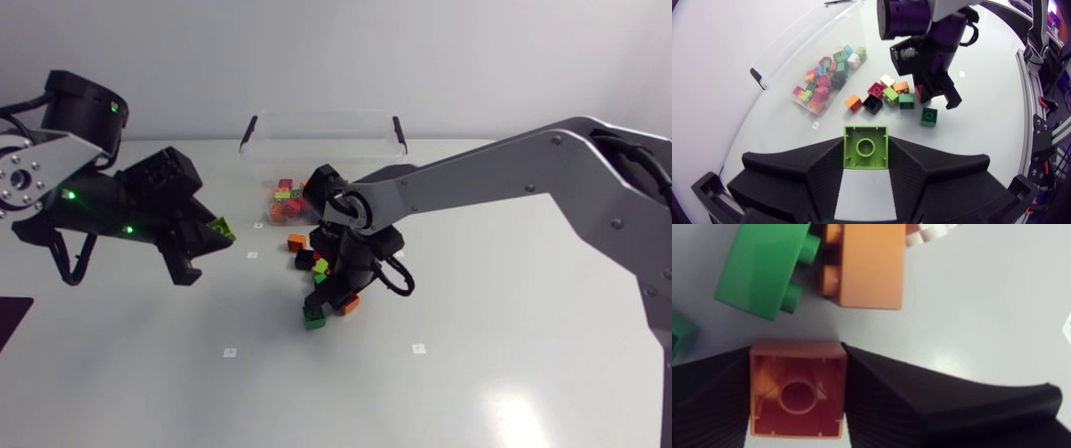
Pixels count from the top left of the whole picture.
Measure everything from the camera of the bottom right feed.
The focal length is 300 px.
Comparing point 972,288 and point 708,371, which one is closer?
point 708,371

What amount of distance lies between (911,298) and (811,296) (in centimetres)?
4.1

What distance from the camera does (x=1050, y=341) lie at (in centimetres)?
15.3

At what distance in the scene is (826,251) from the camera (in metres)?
0.11

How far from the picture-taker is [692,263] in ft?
0.33

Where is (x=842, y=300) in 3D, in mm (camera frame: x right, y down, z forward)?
(-8, -10, 86)

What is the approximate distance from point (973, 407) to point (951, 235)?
98 mm

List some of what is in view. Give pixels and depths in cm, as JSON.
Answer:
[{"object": "orange brick", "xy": [797, 391], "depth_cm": 9.3}, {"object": "green brick", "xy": [765, 257], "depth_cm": 7.8}]

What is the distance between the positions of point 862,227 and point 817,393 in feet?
0.17

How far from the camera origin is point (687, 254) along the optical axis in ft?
0.32

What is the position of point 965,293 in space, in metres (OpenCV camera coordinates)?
(0.043, -0.017, 0.131)

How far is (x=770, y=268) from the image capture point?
79 millimetres

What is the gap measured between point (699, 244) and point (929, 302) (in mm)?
98

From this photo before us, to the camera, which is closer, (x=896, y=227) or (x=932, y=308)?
(x=896, y=227)

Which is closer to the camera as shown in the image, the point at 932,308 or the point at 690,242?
the point at 690,242

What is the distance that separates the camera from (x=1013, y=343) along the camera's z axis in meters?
0.14

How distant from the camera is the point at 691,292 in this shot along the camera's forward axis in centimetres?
10.1

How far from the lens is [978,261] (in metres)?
0.13
